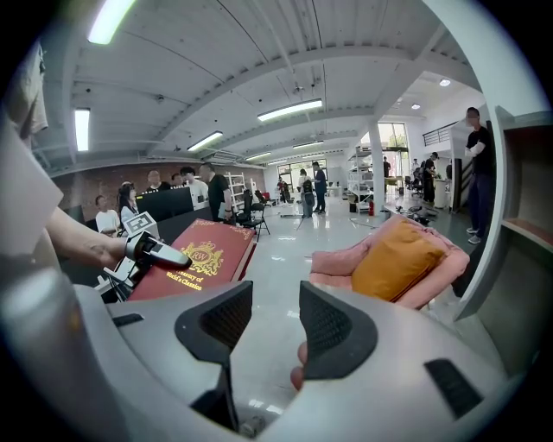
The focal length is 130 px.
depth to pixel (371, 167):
10.6 ft.
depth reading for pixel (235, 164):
17.5 ft.
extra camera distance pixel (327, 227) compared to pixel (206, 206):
4.9 ft.
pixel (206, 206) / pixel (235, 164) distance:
14.6 ft.
